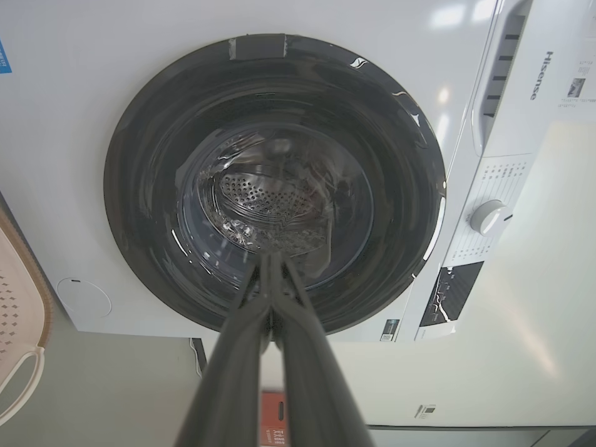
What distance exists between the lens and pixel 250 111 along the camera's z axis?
412 mm

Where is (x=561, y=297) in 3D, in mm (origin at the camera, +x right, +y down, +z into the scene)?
(789, 223, 943)

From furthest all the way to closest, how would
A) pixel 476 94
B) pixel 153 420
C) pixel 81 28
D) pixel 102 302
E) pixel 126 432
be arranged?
pixel 153 420
pixel 126 432
pixel 102 302
pixel 476 94
pixel 81 28

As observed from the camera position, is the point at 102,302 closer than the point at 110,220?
No

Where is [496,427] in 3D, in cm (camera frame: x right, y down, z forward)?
(94.1, 96.7, 143.9)

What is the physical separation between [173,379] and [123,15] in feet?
4.326

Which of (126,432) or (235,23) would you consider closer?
(235,23)

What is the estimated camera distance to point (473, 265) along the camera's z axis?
61.8cm

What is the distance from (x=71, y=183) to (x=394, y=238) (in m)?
0.524

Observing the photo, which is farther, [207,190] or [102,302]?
[102,302]

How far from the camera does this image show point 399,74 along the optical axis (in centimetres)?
40.2

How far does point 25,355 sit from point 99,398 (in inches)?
19.35

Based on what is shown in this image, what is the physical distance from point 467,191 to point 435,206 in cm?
8.5

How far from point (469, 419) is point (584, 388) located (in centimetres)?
47.1

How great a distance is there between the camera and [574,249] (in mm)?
844

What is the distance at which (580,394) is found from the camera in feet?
4.177

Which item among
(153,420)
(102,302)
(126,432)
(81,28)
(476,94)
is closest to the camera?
(81,28)

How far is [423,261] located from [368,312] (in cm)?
13.1

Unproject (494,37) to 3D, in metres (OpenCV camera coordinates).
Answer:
(0.244, -0.230, 0.397)

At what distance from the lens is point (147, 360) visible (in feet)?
3.373

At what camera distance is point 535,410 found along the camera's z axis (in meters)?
1.350

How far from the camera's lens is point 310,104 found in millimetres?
406

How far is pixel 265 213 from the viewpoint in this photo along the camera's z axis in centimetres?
54.9
